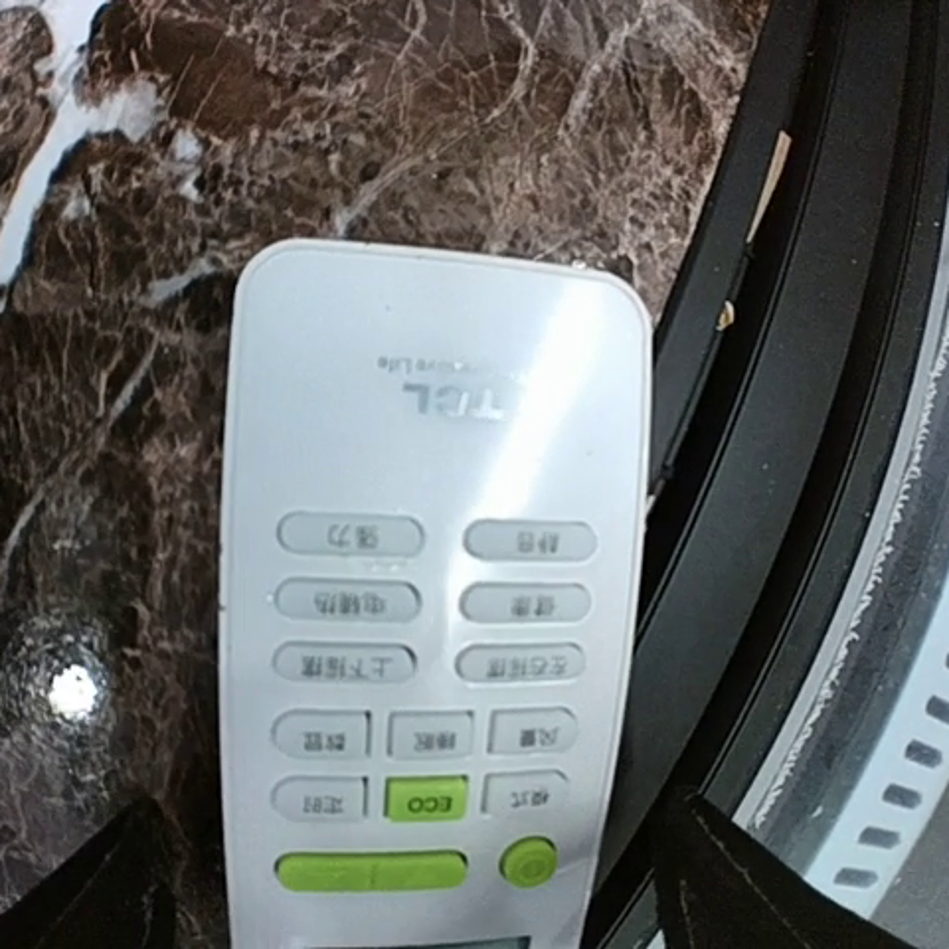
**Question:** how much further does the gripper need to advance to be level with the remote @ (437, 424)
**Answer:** 1.4 cm

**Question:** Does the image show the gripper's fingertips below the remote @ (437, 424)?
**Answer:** yes

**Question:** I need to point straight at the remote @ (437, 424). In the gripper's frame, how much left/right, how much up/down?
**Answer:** right: 0.2 cm, then up: 6.0 cm

